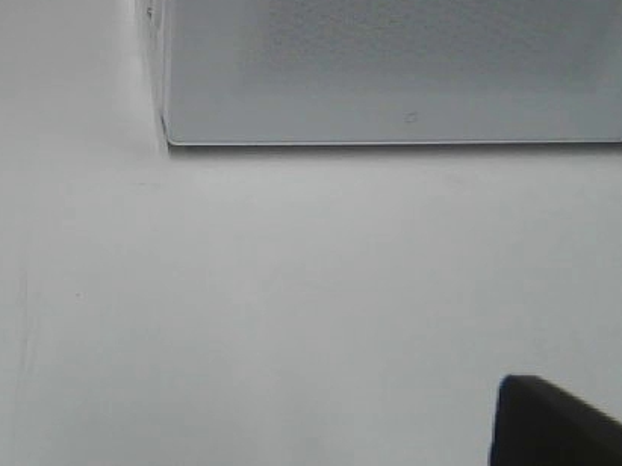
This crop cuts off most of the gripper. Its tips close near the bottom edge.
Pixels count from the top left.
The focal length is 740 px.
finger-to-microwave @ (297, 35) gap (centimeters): 41.2
